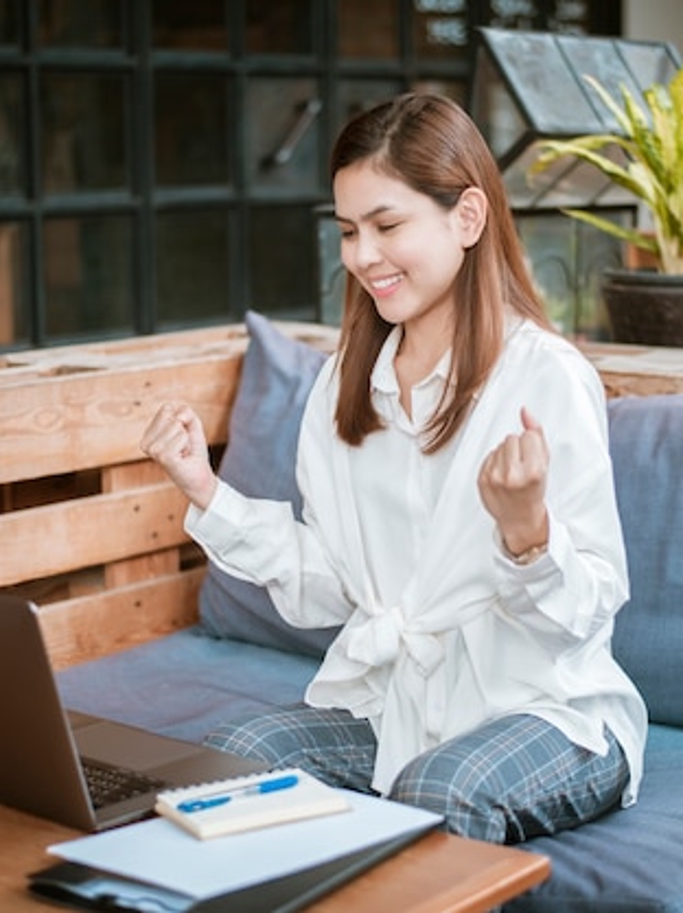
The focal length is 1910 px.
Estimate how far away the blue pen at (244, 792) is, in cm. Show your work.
Edge pixels: (174, 809), (299, 776)
Real span across the view: about 10.1 cm
Span in the image = sqrt((299 - 174)^2 + (809 - 776)^2) = 129 px
Distance from the camera = focal length * real span / span in the image = 1910 * 10.1 / 129 = 149.5 cm
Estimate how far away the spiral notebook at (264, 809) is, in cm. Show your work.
Edge pixels: (167, 820), (330, 787)
Real span across the view: about 12.9 cm
Span in the image = sqrt((330 - 167)^2 + (820 - 787)^2) = 166 px
Distance from the camera = focal length * real span / span in the image = 1910 * 12.9 / 166 = 148.4 cm
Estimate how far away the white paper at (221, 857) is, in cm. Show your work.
Edge pixels: (72, 862), (439, 815)
Real span across the view: about 27.4 cm
Span in the image = sqrt((439 - 72)^2 + (862 - 815)^2) = 370 px
Distance from the camera = focal length * real span / span in the image = 1910 * 27.4 / 370 = 141.4 cm
